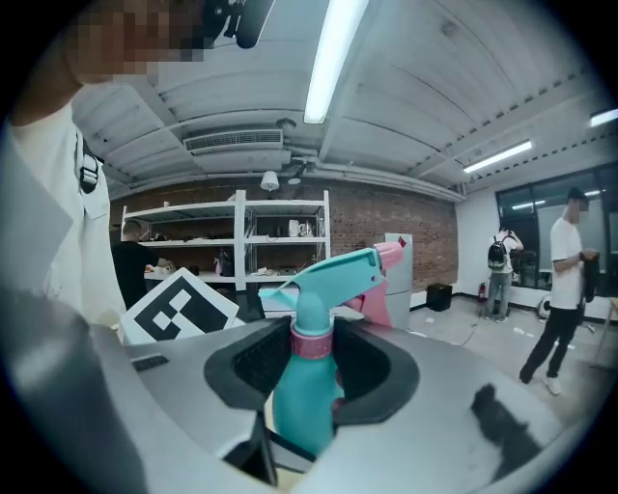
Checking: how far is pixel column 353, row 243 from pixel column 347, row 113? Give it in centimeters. It's about 196.2 cm.
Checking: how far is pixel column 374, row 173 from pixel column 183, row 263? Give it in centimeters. It's about 341.4 cm.
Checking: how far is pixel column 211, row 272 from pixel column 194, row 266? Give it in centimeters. It's about 26.4 cm.
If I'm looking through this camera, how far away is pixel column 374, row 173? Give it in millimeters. Estimated at 2138 mm.
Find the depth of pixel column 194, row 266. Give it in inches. Approximately 60.2 in.
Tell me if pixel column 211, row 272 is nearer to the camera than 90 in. yes
